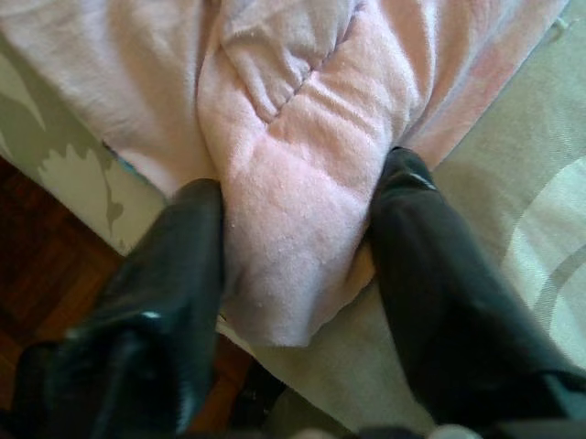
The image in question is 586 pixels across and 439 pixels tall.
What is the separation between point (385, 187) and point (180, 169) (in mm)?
52

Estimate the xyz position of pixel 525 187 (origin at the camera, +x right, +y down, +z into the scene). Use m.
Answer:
(0.062, -0.008, 0.094)

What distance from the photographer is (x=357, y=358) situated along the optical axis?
90mm

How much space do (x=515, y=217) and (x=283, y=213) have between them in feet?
0.20

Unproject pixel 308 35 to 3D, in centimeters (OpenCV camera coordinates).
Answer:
(0.4, -4.2, 8.4)

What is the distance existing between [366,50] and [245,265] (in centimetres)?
5.9

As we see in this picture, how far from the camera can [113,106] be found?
0.09 meters

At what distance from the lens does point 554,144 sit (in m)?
0.10

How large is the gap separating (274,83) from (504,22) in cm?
6.5

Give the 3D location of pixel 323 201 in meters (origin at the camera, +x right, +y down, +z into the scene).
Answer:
(0.007, -0.003, 0.081)

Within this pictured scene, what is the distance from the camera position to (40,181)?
125 millimetres

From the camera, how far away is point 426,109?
0.314ft

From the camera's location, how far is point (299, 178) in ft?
0.27

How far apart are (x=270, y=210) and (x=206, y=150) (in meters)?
0.03

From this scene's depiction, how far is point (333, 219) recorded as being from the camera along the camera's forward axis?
0.08 m

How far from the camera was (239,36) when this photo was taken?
0.08 metres

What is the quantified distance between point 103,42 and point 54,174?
0.160ft

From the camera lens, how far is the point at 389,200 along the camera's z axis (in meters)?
0.08

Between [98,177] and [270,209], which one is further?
[98,177]
